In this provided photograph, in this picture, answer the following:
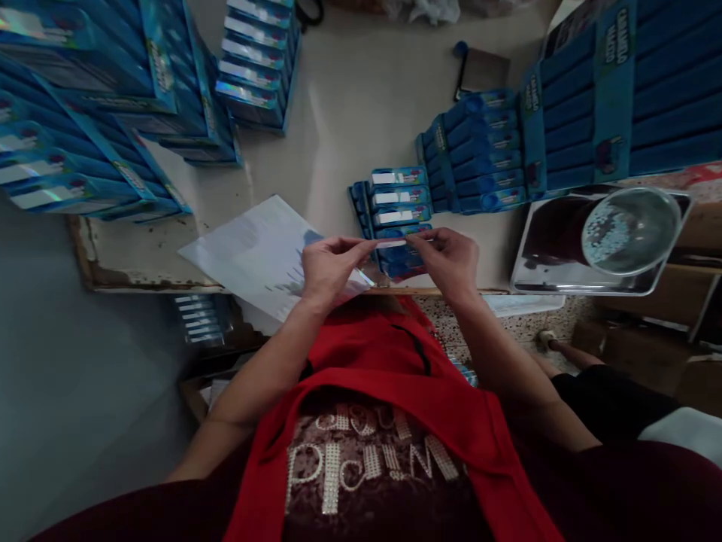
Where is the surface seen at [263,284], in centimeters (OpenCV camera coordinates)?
(-21.4, 3.9, 54.7)

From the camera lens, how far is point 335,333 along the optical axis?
22.03 inches

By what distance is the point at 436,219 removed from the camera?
0.66 metres

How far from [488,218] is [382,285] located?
1.205ft

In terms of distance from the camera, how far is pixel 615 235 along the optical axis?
62.5 centimetres

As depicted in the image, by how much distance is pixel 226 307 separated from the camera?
2.833 ft

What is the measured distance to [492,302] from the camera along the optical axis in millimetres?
1268

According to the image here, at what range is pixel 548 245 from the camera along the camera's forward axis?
2.071 ft

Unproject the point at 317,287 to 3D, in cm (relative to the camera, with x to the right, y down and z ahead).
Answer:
(-5.3, 2.7, 29.5)

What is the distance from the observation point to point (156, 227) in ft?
1.63

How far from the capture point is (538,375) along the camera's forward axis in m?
0.28

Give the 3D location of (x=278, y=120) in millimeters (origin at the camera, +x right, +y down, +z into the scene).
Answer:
(-139, -341, 410)

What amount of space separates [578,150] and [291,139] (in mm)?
477

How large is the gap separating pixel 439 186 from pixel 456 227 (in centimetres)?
22.7

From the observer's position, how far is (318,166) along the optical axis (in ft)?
1.60
